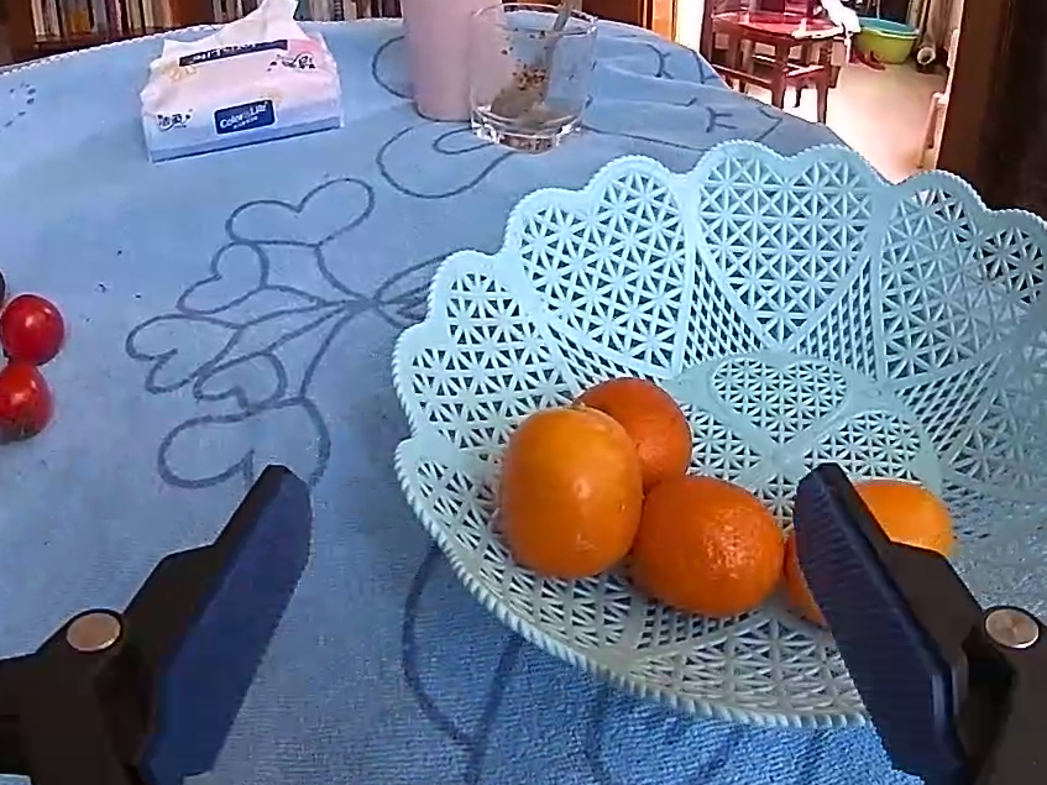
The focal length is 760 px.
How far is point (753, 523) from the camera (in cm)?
16.5
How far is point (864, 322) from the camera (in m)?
0.256
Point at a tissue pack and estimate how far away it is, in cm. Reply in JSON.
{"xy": [255, 79], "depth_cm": 42.8}
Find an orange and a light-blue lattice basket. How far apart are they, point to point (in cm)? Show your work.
Orange: pixel (570, 481), depth ≈ 16.4 cm
Light-blue lattice basket: pixel (817, 308), depth ≈ 26.5 cm
Gap across the image ≈ 10.0 cm
Depth gap = 26.5 - 16.4 = 10.1 cm
Total distance = √(gap across the image² + depth gap²) = √(10.0² + 10.1²) = 14.2 cm
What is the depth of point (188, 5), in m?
1.540
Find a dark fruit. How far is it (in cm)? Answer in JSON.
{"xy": [29, 330], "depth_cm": 25.2}
